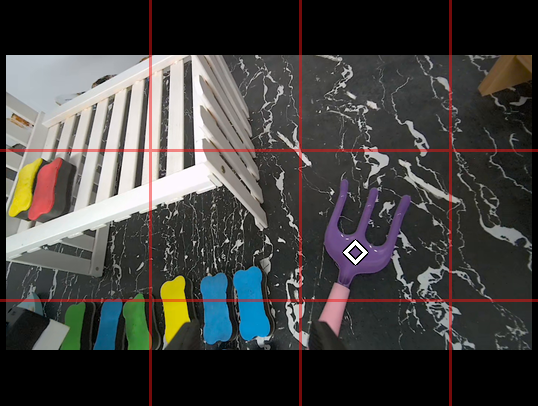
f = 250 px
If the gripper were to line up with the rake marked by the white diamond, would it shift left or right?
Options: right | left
right

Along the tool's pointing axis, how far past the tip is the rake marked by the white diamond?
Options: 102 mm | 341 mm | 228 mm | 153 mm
153 mm

